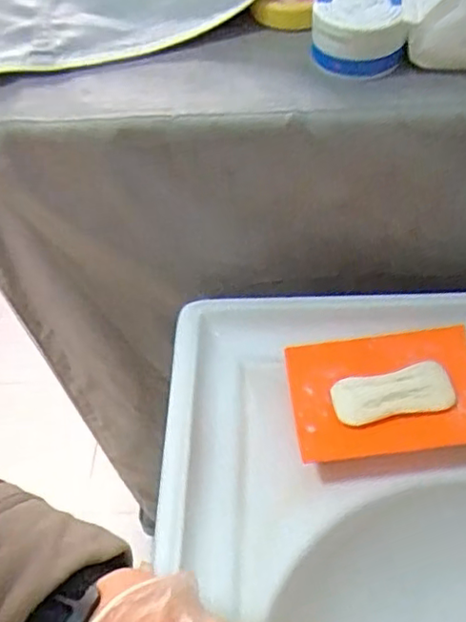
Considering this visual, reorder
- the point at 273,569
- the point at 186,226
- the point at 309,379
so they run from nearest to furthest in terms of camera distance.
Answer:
the point at 273,569, the point at 309,379, the point at 186,226

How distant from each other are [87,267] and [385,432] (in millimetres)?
310

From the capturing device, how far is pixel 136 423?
2.600ft

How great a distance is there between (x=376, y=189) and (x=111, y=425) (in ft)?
1.580

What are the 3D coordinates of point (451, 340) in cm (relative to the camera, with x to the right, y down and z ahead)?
(16.7, 2.2, 47.5)

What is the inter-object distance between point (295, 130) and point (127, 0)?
20.2cm

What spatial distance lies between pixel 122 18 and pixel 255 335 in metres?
0.281

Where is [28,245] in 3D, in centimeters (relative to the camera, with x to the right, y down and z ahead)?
(-18.2, -5.8, 56.3)

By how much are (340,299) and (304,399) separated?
4.24 inches

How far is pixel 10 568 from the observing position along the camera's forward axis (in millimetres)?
253

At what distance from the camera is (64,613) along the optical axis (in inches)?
9.60

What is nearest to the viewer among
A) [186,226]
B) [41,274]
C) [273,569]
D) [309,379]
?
[273,569]

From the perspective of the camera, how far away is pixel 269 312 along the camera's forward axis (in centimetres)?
52.2

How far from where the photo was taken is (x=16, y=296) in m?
0.595

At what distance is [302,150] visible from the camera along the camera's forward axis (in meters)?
0.457

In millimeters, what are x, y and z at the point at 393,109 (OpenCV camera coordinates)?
(110, -139, 436)

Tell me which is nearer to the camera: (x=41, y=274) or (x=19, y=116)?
(x=19, y=116)

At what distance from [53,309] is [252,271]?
21.3cm

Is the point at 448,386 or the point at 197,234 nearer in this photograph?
the point at 448,386

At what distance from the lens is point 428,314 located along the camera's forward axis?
514 millimetres

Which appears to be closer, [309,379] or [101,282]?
[309,379]

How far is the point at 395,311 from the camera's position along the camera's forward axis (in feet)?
1.703

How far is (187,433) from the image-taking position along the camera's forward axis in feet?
1.563
